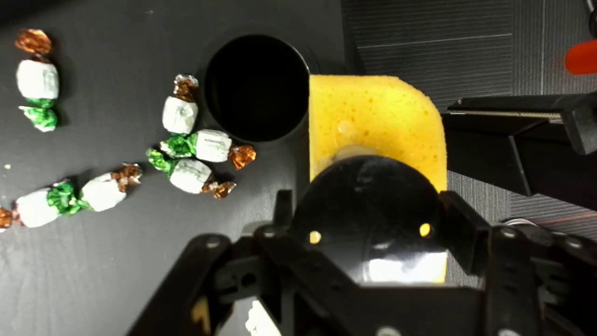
How far is the black desk located at (139, 266) from me, looking through this camera, in millimeters? -> 249 millimetres
What depth would a depth sensor at the camera report for point (312, 203), in millimeters? -> 143 millimetres
Tell me whether point (503, 234) is closer to the camera than the dark circle located at (256, 88). -> yep
Measure how far the black desk located at (139, 266) and the dark circle located at (256, 88) are from each other. (in millimeters) -> 154 millimetres
What distance separates point (376, 212) from point (539, 248), in millimeters? -> 58 millimetres
Estimate how far from the lens point (68, 200) is. (in millimeters) -> 225 millimetres
How far off is point (283, 299) from point (68, 200), in millimeters? -> 193 millimetres
